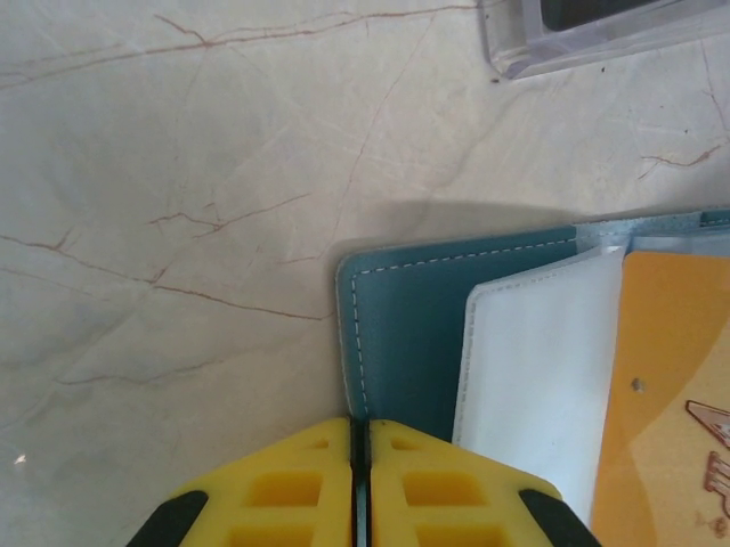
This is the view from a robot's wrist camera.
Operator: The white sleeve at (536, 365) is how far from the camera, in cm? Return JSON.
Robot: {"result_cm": 9.2}
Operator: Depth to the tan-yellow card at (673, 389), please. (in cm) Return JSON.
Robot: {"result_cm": 9.9}
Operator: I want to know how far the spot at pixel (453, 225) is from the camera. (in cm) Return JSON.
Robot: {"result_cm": 9.4}
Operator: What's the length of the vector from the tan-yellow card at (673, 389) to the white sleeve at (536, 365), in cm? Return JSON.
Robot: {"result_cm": 3.5}
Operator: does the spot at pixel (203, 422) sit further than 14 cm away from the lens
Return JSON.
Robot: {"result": false}
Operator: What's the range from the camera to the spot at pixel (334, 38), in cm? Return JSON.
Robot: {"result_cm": 7.8}
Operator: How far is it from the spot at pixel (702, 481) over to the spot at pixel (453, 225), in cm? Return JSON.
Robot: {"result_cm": 7.9}
